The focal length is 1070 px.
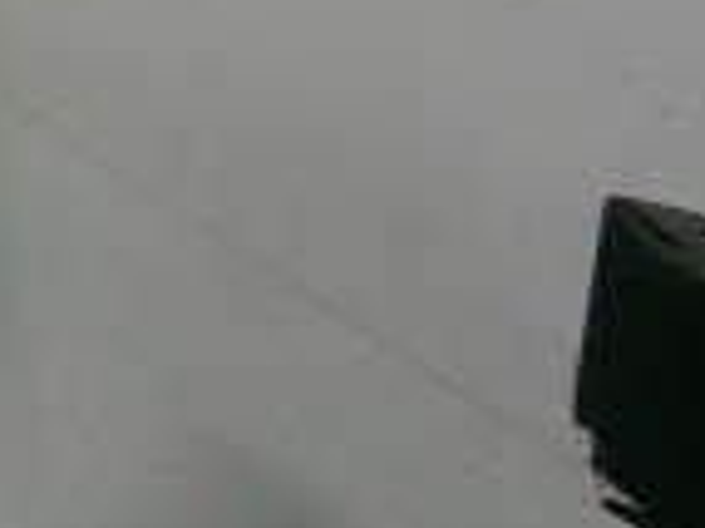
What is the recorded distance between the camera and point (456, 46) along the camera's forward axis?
0.643 feet

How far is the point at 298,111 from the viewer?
180 millimetres

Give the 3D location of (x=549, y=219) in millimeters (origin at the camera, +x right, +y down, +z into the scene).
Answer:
(29, -7, 176)

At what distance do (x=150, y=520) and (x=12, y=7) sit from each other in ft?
0.33

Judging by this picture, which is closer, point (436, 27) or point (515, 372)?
point (515, 372)

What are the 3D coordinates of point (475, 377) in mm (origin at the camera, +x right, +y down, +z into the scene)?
(16, 16, 156)

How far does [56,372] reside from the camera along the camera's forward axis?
0.14 m

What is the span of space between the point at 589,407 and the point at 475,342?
5.6cm

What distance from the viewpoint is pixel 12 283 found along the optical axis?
150 mm

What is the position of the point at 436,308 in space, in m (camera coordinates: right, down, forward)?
(0.011, 0.006, 0.162)

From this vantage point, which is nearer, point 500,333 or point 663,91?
point 500,333

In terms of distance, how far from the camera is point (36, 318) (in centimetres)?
14.8

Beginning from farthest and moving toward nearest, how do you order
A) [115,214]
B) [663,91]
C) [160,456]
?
[663,91] → [115,214] → [160,456]

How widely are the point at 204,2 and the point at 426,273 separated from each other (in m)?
0.07

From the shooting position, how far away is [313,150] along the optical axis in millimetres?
176

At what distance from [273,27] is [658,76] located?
0.220 ft

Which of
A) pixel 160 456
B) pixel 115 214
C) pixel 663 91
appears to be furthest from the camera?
pixel 663 91

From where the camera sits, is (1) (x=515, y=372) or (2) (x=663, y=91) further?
(2) (x=663, y=91)

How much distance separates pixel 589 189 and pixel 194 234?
2.51 inches

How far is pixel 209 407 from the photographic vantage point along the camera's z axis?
145 mm

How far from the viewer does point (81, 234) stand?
158 millimetres

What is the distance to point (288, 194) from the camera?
0.556ft
